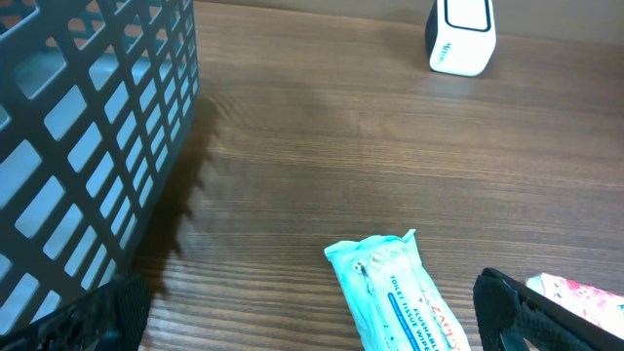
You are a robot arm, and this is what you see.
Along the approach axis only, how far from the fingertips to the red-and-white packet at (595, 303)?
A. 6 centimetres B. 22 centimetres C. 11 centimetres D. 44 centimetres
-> C
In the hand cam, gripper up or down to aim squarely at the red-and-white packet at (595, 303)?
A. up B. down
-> B
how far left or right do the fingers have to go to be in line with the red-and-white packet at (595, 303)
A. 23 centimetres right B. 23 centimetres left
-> A
